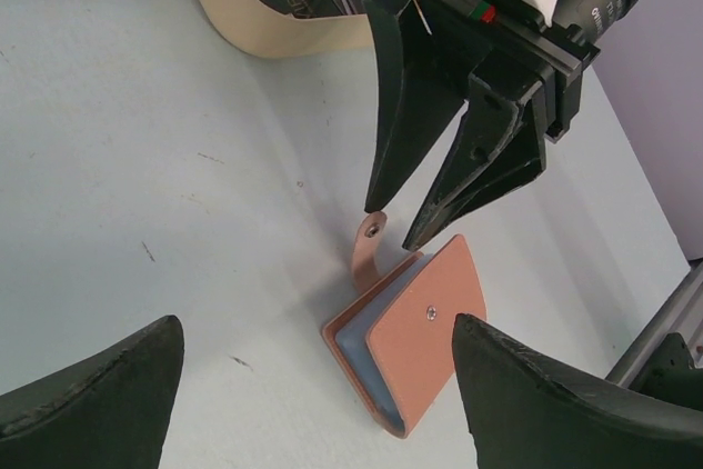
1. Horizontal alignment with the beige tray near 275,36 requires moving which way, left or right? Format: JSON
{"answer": "left"}
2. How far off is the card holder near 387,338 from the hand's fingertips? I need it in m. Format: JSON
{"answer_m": 0.104}
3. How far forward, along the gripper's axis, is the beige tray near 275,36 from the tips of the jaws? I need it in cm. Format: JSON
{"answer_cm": 20.4}
